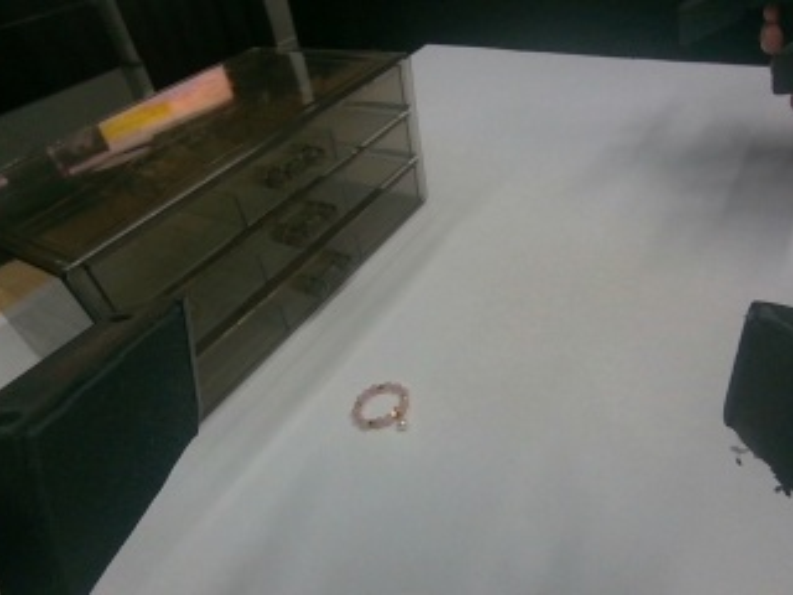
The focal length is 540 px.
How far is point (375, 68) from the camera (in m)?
0.318
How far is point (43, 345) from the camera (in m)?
0.285
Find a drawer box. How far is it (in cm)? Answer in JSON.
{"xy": [224, 197], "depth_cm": 24.5}
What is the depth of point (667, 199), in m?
0.363
